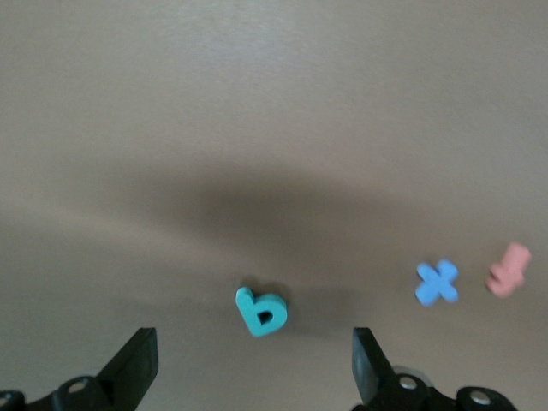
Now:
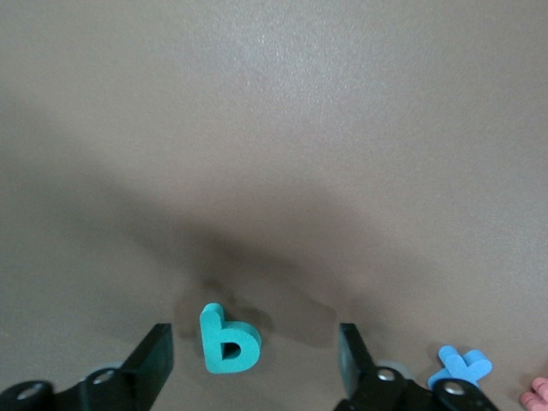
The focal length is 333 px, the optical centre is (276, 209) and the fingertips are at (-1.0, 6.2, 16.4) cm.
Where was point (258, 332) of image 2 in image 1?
[282, 299]
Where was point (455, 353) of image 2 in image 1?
[428, 267]
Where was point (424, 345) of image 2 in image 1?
[406, 269]
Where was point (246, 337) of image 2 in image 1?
[274, 305]
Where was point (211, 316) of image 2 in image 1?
[243, 297]
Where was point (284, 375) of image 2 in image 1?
[310, 322]
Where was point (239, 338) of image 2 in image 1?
[269, 307]
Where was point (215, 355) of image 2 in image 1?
[254, 323]
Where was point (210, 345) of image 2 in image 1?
[248, 317]
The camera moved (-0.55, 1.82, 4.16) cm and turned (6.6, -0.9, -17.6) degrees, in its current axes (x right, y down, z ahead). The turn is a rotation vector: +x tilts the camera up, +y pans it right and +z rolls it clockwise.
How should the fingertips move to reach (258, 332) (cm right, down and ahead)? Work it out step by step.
In image 1: (282, 299)
Lens distortion: small
Without the rotation = (282, 299) rotated by (-6.6, 0.9, 17.6) degrees = (253, 339)
Shift in y = 339 - 332 = 7 px, too small to triangulate
Estimated depth ~ 15.7 cm
Right of the camera = (x - centre x) * depth / focal length = (258 - 276) * 15.7 / 333 = -0.8 cm
Down from the camera = (y - centre y) * depth / focal length = (332 - 209) * 15.7 / 333 = 5.8 cm
Offset = (right, down, depth) - fingertips = (-0.8, 5.8, 15.7) - (-1.0, 6.2, 16.4) = (0.2, -0.4, -0.7) cm
Between the fingers? yes
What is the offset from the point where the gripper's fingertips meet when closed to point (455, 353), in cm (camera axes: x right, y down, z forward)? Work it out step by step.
In image 1: (428, 267)
Lens distortion: small
Without the rotation = (428, 267) rotated by (-6.6, 0.9, 17.6) degrees = (408, 354)
Shift in x = 408 - 455 = -47 px
Pixels from centre = 408 - 276 = 132 px
Depth = (focal length * move right - pixels from centre * move ahead) / shift = (333 * (-0.55) - 132 * 4.16) / (-47) = (-183.15 - 549.12) / (-47) = -732.27 / (-47) = 15.6 cm
Right of the camera = (x - centre x) * depth / focal length = (455 - 276) * 15.6 / 333 = 8.4 cm
Down from the camera = (y - centre y) * depth / focal length = (353 - 209) * 15.6 / 333 = 6.7 cm
Offset = (right, down, depth) - fingertips = (8.4, 6.7, 15.6) - (-1.0, 6.2, 16.4) = (9.4, 0.5, -0.8) cm
Between the fingers? no
